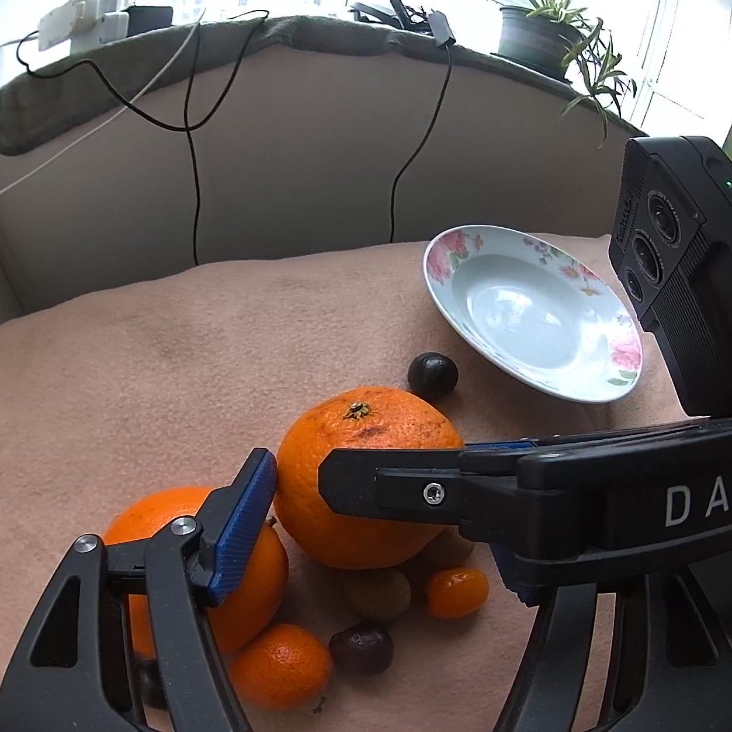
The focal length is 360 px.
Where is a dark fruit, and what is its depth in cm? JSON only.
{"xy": [432, 371], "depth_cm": 18.9}
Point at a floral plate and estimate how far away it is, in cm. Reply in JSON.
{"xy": [526, 303], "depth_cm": 26.7}
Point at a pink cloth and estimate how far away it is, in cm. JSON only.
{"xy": [98, 401], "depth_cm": 16.1}
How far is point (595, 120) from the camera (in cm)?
42.3
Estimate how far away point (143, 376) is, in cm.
17.8
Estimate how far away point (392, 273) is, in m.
0.27
